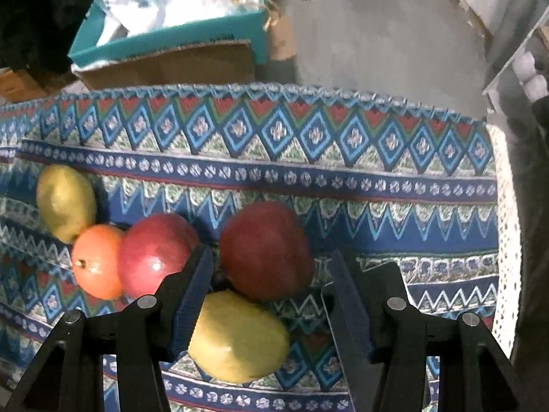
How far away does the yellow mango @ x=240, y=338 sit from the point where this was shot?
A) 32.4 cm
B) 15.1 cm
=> B
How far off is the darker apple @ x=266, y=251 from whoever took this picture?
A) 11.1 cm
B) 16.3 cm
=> B
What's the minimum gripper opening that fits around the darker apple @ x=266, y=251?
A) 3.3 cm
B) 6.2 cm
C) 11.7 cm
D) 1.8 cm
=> B
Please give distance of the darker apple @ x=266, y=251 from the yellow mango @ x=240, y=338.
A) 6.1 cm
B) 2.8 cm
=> A
